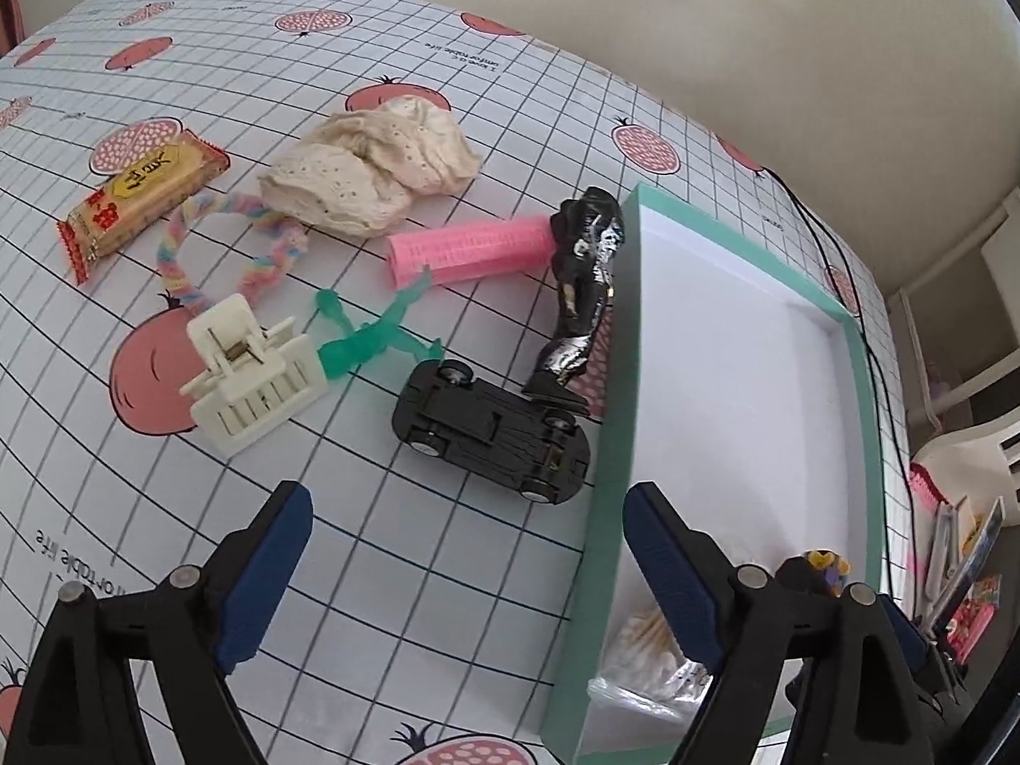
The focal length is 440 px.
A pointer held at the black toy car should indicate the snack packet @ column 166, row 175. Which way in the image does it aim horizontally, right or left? left
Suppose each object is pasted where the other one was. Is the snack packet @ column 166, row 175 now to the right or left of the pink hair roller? right
